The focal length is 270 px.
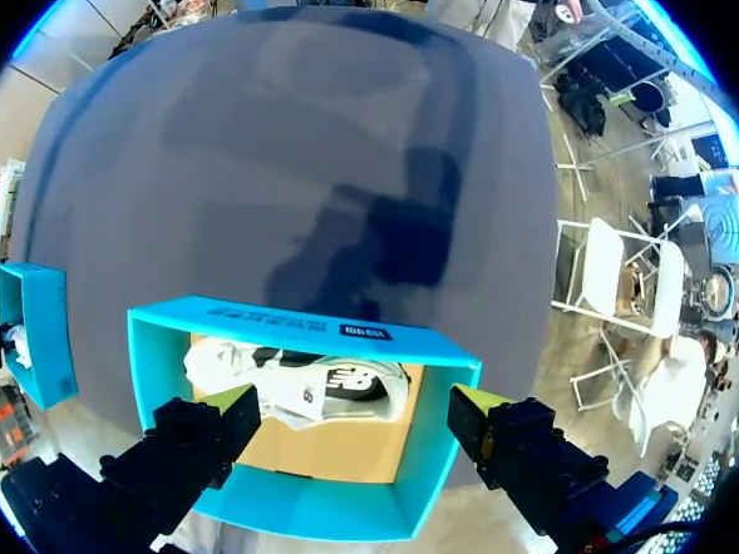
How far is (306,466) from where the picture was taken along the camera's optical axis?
351mm

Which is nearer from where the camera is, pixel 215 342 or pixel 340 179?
pixel 215 342

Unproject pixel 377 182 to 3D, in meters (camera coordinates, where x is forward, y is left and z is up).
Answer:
(0.359, -0.012, 0.134)

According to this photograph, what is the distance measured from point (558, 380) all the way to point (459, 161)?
1643 millimetres

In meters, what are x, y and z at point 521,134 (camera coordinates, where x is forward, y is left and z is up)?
(0.387, -0.287, 0.269)

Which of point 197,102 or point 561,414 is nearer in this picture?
point 197,102

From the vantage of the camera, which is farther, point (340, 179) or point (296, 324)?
point (340, 179)

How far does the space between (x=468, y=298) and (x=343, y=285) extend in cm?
18.7

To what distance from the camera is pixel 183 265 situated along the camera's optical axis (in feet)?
1.082

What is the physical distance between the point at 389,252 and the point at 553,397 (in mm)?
1710

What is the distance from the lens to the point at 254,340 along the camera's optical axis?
0.694 feet

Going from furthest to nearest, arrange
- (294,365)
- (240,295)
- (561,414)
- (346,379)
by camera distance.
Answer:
(561,414)
(240,295)
(346,379)
(294,365)

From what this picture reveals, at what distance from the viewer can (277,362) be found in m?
0.268

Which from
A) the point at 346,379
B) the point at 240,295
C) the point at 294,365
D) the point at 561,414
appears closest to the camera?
the point at 294,365

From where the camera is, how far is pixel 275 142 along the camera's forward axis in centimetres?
34.1

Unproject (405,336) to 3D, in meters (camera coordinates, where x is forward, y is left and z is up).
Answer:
(0.304, -0.043, -0.069)

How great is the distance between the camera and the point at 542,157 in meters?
0.393

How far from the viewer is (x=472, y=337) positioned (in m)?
0.381

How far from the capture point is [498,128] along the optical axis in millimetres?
381

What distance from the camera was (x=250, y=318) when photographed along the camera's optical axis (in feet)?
0.884

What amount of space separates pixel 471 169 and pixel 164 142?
52.2cm

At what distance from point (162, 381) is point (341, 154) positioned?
400 mm

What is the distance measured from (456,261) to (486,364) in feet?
0.576
